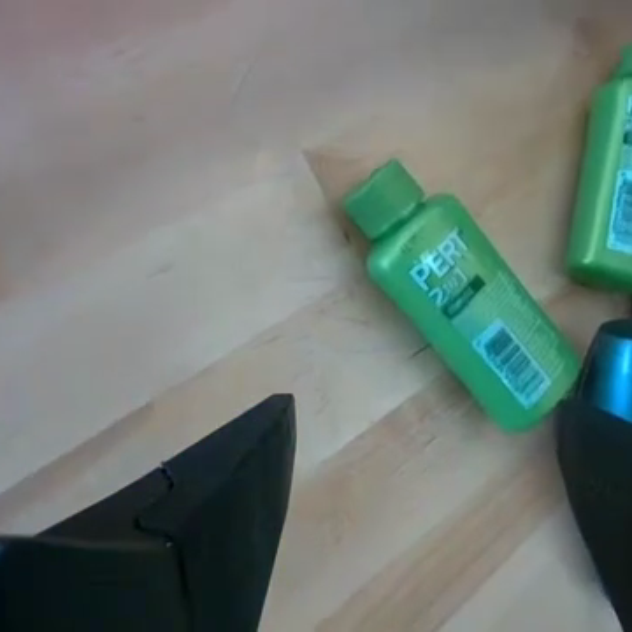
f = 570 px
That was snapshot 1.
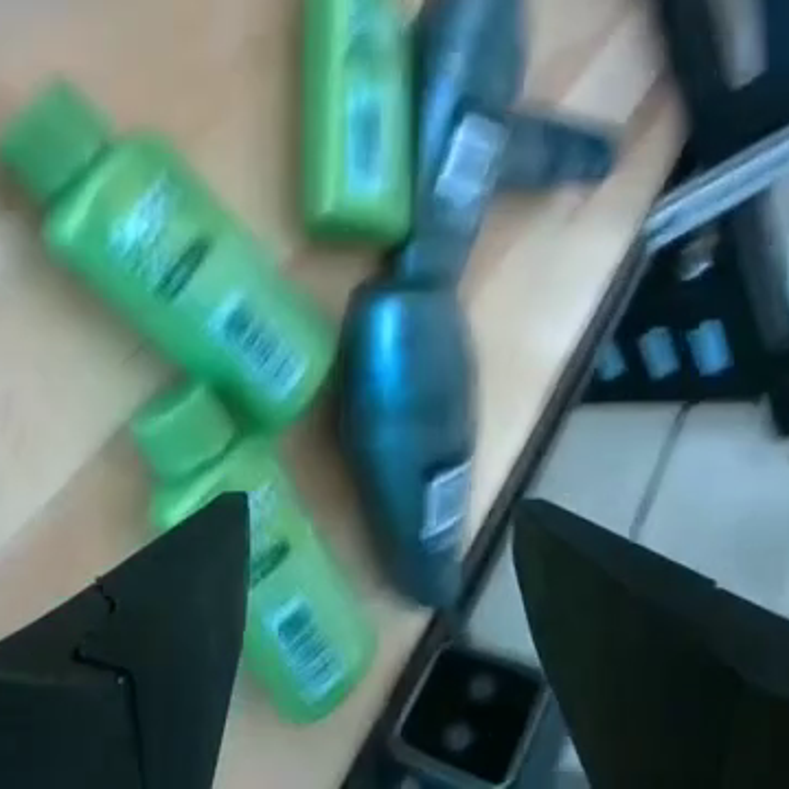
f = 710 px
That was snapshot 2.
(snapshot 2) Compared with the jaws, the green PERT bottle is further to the left in the image.
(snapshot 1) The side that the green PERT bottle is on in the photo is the right.
